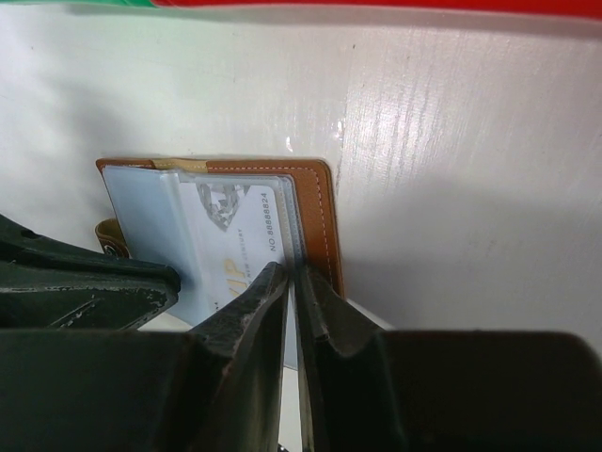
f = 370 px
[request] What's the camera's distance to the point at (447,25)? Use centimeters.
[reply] 9.1 cm.
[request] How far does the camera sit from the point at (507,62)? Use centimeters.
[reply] 8.7 cm.
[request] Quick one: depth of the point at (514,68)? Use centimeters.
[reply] 8.7 cm.
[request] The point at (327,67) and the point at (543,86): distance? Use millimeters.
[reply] 58 mm.
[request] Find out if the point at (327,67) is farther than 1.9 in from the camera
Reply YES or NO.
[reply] YES.
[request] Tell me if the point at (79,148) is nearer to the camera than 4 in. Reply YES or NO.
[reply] NO.
